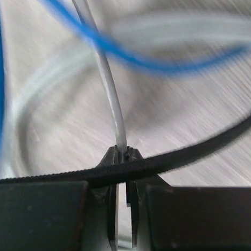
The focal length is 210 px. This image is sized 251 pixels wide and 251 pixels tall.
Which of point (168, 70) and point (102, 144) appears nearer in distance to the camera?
point (168, 70)

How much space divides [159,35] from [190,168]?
119 millimetres

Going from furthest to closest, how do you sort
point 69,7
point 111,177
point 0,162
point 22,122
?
point 0,162 → point 22,122 → point 69,7 → point 111,177

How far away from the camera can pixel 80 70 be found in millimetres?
142

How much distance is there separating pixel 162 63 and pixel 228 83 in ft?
0.157

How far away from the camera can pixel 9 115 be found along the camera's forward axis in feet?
0.550

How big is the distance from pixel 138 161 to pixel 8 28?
114mm

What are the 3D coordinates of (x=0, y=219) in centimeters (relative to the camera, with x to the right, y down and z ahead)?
(-1.9, 1.4, 3.1)

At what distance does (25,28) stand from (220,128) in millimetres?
152

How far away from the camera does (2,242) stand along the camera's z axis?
1.16 inches

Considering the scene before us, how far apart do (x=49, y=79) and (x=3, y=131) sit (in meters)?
0.068

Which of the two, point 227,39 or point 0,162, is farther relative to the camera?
point 0,162

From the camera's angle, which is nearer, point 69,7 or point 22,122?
point 69,7

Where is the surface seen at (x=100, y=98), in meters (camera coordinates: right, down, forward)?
(-0.018, -0.020, 0.153)

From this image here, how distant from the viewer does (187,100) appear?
14.9cm

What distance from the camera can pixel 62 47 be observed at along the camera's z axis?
0.134 metres

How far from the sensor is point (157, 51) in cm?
13.1

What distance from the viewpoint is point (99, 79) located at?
145 mm

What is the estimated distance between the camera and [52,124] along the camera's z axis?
17.0 cm

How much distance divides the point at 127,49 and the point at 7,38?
76 millimetres

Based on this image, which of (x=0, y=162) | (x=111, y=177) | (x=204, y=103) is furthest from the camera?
(x=0, y=162)

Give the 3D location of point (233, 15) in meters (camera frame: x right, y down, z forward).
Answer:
(0.060, -0.062, 0.116)

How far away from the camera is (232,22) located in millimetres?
118
